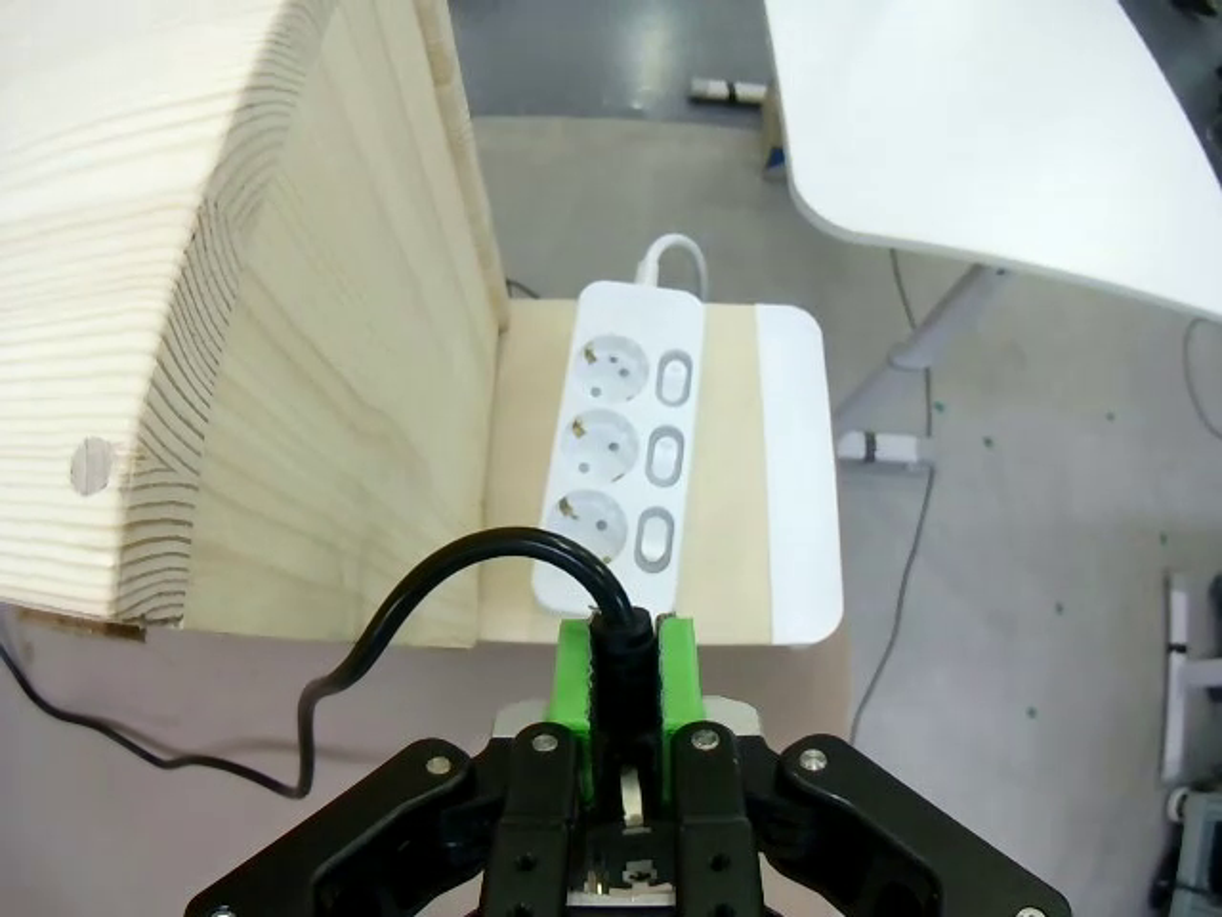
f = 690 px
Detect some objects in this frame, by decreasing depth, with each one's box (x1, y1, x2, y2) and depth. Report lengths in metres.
white table: [766, 0, 1222, 434], 0.550 m
white power strip: [533, 281, 705, 615], 0.340 m

